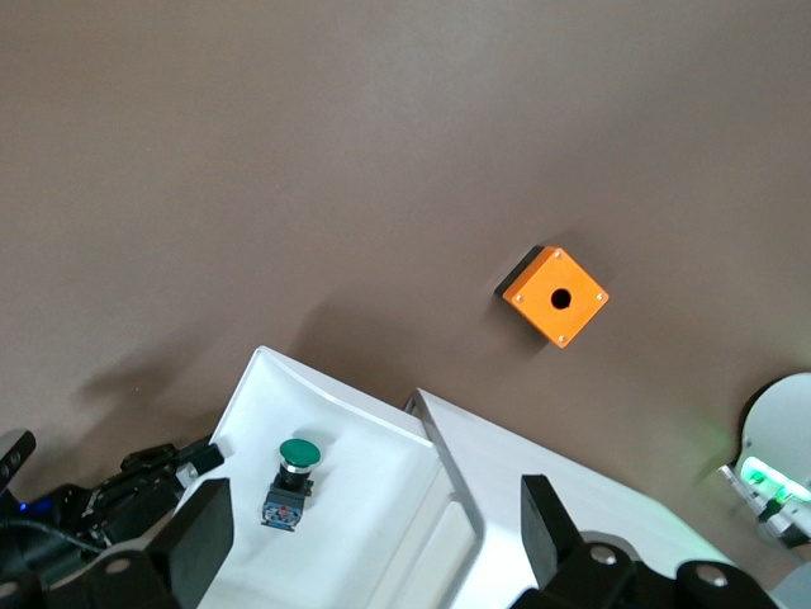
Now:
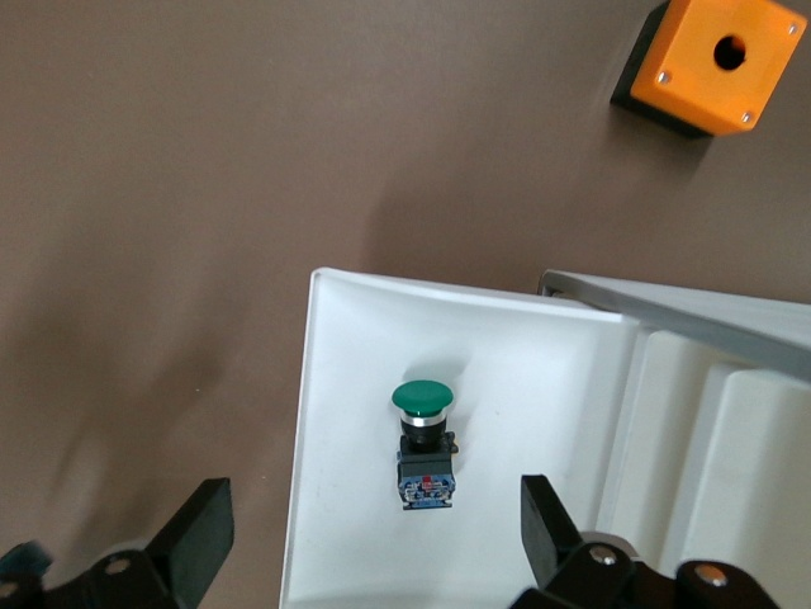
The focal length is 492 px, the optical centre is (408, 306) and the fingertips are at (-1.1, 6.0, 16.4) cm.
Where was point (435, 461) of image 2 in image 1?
[293, 497]
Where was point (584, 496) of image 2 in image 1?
[385, 551]
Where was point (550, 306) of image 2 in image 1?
[393, 425]
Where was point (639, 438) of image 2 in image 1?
[420, 523]
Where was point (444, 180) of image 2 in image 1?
[368, 304]
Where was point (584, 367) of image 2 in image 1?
[412, 465]
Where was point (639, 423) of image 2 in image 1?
[423, 513]
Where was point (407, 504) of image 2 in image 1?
[264, 521]
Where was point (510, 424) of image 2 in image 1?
[353, 487]
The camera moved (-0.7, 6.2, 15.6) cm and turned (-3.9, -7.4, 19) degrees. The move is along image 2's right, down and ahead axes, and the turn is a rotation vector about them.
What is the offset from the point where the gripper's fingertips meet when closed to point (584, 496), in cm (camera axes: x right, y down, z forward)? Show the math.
In image 1: (385, 551)
Lens distortion: small
Without the rotation = (385, 551) rotated by (3.9, 7.4, -19) degrees = (522, 498)
Parallax in x = 522 - 584 = -62 px
Pixels from centre = 522 - 408 = 114 px
Depth = (focal length · move right - pixels from centre · move ahead) / parallax = (492 · (-0.7) - 114 · 15.6) / (-62) = (-344.4 - 1778.4) / (-62) = -2122.8 / (-62) = 34.2 cm
Right of the camera ≈ 12.4 cm
Down from the camera ≈ 13.3 cm
Offset = (right, down, depth) - fingertips = (12.4, 13.3, 34.2) - (-1.1, 6.0, 16.4) = (13.5, 7.3, 17.8) cm
Would closing now pinch that exact spot? no
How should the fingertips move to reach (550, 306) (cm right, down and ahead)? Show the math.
In image 1: (393, 425)
Lens distortion: small
Without the rotation = (393, 425) rotated by (3.9, 7.4, -19) degrees = (489, 380)
Parallax in y = 380 - 306 = 74 px
Pixels from centre = 380 - 306 = 74 px
Depth = (focal length · move down - pixels from centre · move ahead) / parallax = (492 · 6.2 - 74 · 15.6) / 74 = (3050.4 - 1154.4) / 74 = 1896 / 74 = 25.6 cm
Right of the camera = (x - centre x) · depth / focal length = (550 - 408) · 25.6 / 492 = 7.4 cm
Down from the camera = (y - centre y) · depth / focal length = (306 - 306) · 25.6 / 492 = 0.0 cm
Offset = (right, down, depth) - fingertips = (7.4, 0.0, 25.6) - (-1.1, 6.0, 16.4) = (8.5, -6.0, 9.2) cm
Would closing now pinch that exact spot? no
